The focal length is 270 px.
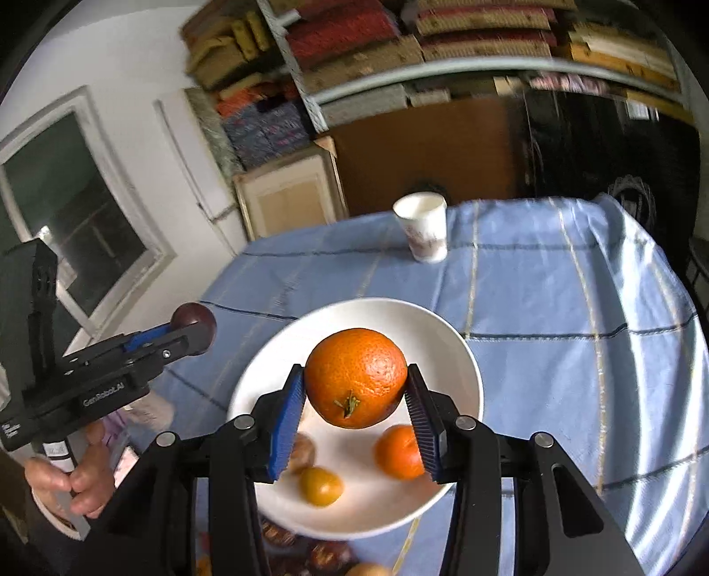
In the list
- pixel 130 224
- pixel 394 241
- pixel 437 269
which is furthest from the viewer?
pixel 130 224

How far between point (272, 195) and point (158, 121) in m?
0.821

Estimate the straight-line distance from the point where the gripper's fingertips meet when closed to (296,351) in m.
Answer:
0.213

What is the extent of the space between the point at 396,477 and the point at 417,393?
0.124 meters

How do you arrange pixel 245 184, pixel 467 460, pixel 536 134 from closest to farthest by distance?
pixel 467 460 < pixel 536 134 < pixel 245 184

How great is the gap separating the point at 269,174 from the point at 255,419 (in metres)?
1.455

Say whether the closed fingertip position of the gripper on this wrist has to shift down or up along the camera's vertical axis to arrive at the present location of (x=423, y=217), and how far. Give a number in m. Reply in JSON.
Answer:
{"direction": "up", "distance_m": 0.147}

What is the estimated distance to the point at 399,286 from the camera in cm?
37.7

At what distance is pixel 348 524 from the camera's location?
15.8 cm

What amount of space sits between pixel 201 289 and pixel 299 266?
1.112 m

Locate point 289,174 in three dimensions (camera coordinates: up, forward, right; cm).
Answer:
(64.1, 123.2, -33.6)

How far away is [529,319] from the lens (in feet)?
0.865

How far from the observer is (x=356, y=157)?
112.2 cm

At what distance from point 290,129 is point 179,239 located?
0.821 metres

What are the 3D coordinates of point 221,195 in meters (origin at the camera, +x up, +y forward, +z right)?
(0.625, 1.365, -0.786)

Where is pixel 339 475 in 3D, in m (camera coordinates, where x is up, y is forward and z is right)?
(-0.156, 0.210, -0.015)

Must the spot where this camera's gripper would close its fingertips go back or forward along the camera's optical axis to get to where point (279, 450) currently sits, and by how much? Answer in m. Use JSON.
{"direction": "back", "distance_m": 0.058}

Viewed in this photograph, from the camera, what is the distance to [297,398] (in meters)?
0.101

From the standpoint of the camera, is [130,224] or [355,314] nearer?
[355,314]

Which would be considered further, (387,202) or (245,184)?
(245,184)

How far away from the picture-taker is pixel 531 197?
3.093 ft

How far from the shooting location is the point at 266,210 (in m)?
1.392

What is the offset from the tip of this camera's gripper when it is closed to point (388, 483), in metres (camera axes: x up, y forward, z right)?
(-0.115, 0.063, 0.026)

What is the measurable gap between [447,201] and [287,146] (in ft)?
2.908

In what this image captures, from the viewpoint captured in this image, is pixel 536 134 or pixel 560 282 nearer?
pixel 560 282

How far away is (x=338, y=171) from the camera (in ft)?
3.915

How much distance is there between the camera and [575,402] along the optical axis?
180 millimetres
